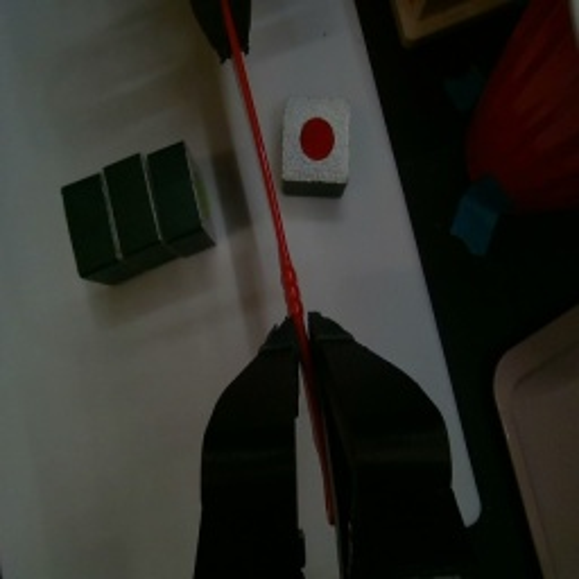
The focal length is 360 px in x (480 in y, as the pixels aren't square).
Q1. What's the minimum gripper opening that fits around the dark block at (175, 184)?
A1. 2.1 centimetres

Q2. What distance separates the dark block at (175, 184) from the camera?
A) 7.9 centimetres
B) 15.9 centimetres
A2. B) 15.9 centimetres

